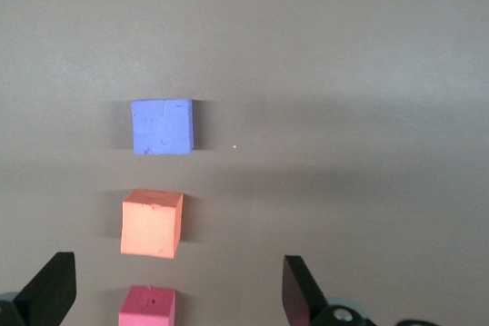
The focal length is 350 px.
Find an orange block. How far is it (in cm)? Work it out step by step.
Location: (151, 224)
Opposite edges: (148, 256), (154, 190)
Apparent span = √((154 − 148)² + (256 − 190)²) = 66 px
Real span ≈ 7.6 cm
Depth = focal length × real span ÷ apparent span = 350 × 7.6 ÷ 66 = 40.3 cm
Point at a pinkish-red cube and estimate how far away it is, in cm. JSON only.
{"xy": [147, 325], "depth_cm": 41.0}
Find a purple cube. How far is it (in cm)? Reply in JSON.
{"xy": [161, 126], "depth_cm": 37.5}
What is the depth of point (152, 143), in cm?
37.8
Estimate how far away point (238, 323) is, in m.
0.464
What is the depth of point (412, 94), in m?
0.412
